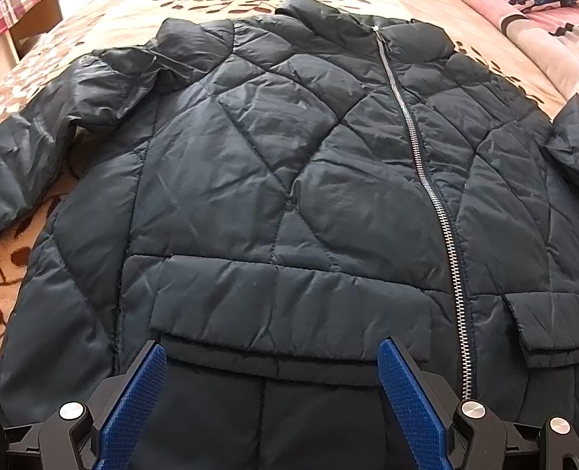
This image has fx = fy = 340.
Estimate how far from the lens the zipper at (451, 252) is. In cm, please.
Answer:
21.4
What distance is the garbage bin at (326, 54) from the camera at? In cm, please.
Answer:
Garbage bin not visible
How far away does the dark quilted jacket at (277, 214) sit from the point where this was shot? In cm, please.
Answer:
20.0
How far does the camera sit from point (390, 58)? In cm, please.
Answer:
36.4
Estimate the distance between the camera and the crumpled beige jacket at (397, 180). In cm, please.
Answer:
No crumpled beige jacket in view
